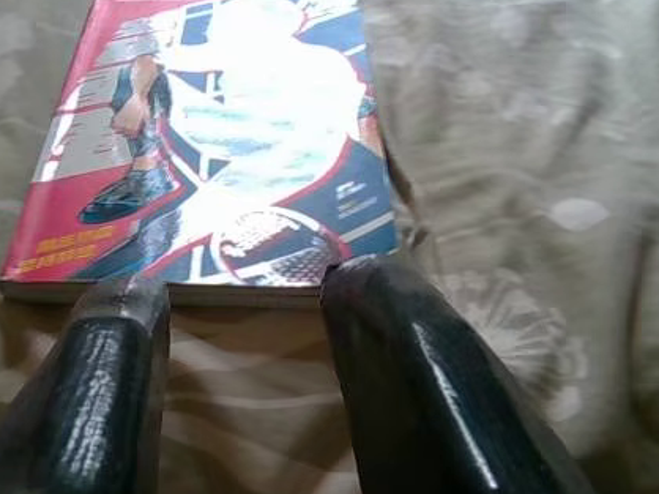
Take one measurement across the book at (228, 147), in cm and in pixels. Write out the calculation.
Physical size ≈ 14.9 cm
Edges: (43, 147), (382, 147)
Size in the image = 382 − 43 = 339 px
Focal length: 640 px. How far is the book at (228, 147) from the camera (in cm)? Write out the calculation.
Depth = focal length × physical size / size in the image = 640 × 14.9 / 339 = 28.1 cm
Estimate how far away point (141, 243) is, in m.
0.247
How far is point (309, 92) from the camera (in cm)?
29.8
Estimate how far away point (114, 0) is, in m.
0.362
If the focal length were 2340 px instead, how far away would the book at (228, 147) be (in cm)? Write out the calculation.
Depth = focal length × physical size / size in the image = 2340 × 14.9 / 339 = 102.8 cm
